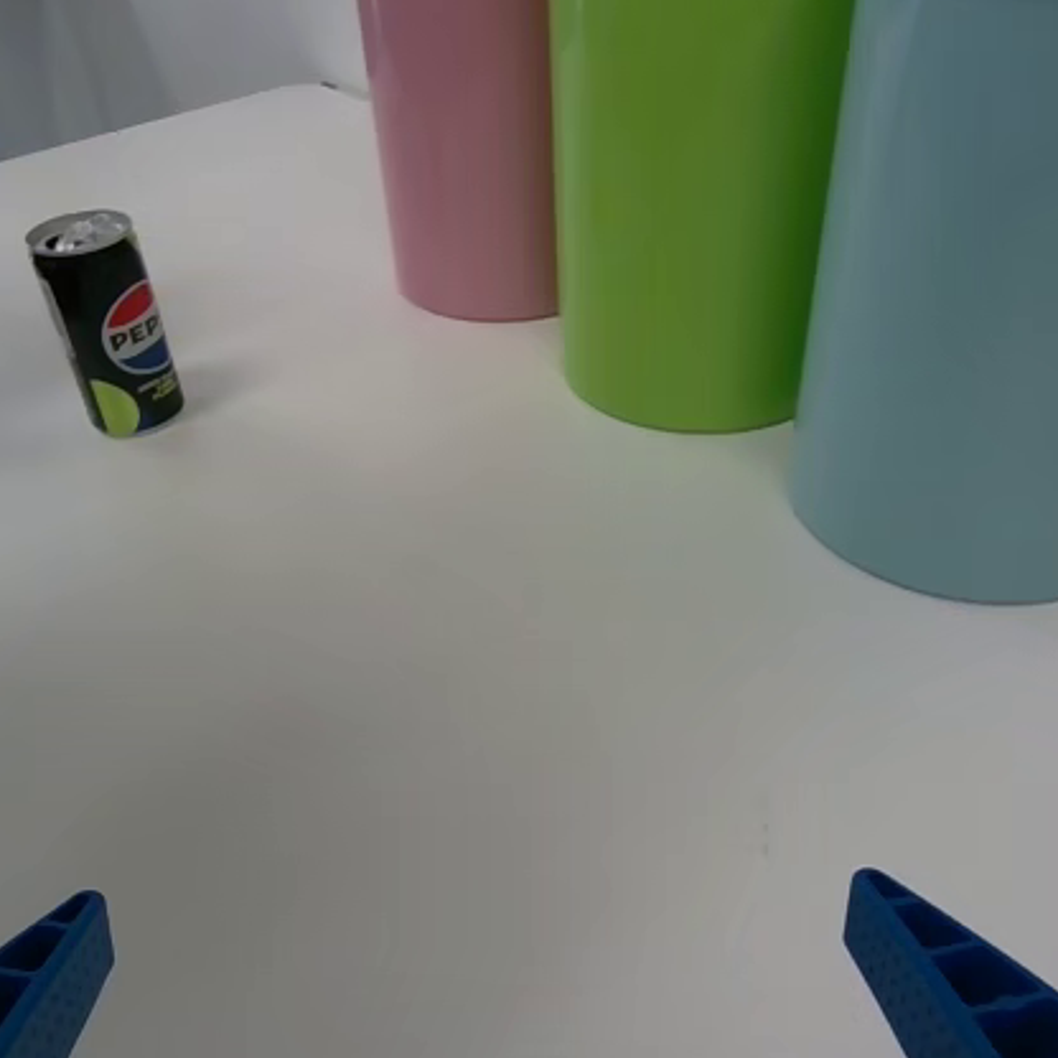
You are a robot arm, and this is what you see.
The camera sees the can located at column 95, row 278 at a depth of 465 mm.
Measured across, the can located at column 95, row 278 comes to 46 mm.
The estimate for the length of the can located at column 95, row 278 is 106 mm.
